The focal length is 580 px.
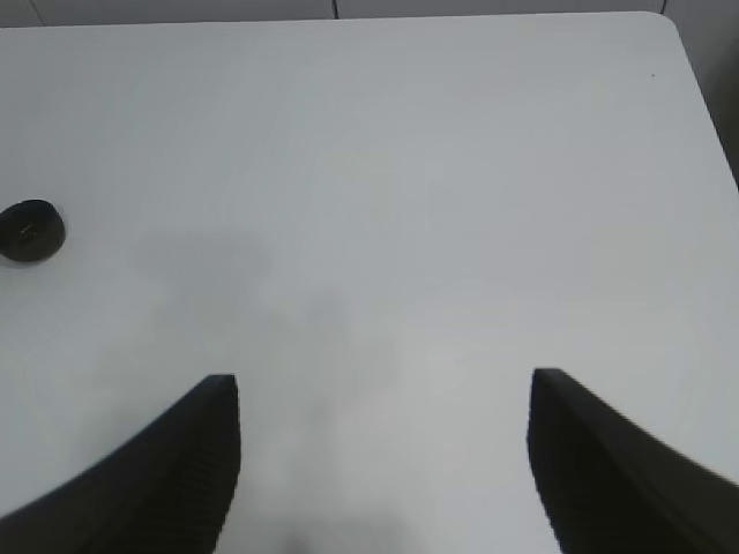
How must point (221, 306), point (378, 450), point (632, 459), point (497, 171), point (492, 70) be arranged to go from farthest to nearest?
1. point (492, 70)
2. point (497, 171)
3. point (221, 306)
4. point (378, 450)
5. point (632, 459)

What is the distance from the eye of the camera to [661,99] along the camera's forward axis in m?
0.519

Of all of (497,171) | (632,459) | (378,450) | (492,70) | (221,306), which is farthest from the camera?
(492,70)

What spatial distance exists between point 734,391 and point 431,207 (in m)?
0.235

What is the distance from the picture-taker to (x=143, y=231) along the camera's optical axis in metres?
0.447

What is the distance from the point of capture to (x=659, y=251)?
42.2cm

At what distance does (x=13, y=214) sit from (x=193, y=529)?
450 millimetres

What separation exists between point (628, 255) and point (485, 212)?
0.350 ft

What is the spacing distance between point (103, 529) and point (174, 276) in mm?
372

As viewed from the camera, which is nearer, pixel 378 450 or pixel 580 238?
pixel 378 450

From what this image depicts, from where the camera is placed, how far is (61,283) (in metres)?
0.421

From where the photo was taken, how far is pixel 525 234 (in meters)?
0.436

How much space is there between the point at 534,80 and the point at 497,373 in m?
0.303

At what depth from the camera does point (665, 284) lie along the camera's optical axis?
40.6 cm

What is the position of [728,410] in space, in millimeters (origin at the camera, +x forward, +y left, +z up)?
(353, -216, -93)

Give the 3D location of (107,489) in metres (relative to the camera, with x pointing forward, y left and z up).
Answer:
(0.075, 0.034, -0.030)

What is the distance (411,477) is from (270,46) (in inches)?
17.25

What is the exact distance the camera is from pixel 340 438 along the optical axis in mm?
349

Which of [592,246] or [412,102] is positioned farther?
[412,102]

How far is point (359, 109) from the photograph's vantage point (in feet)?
1.724

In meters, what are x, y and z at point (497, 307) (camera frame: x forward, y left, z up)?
(0.399, -0.088, -0.035)

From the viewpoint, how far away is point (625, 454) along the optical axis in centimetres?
8.3

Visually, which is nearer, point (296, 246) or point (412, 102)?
point (296, 246)
